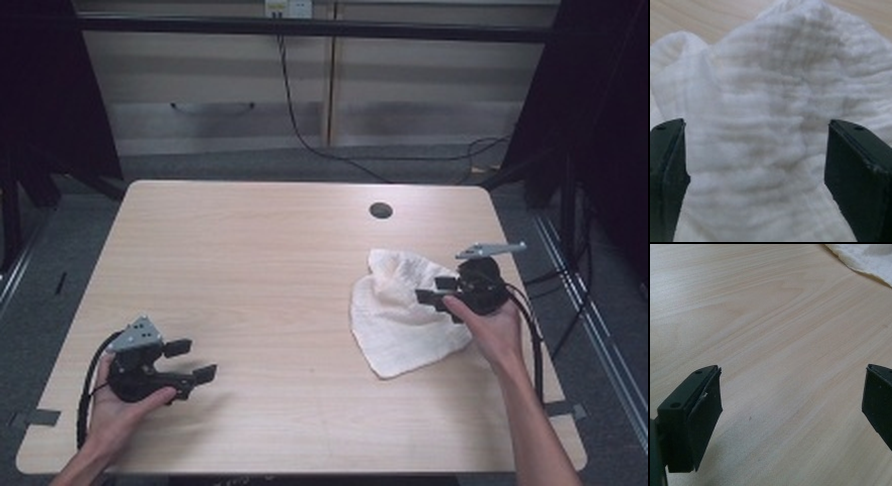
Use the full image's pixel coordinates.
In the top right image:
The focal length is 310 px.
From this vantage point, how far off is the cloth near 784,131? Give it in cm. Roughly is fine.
Approx. 17 cm.
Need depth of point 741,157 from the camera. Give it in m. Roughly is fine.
Approx. 0.17 m.
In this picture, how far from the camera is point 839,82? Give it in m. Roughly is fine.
Approx. 0.19 m.
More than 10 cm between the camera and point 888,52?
Yes.
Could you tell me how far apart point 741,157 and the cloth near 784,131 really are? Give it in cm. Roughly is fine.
Approx. 3 cm.
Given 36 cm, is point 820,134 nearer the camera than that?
Yes.
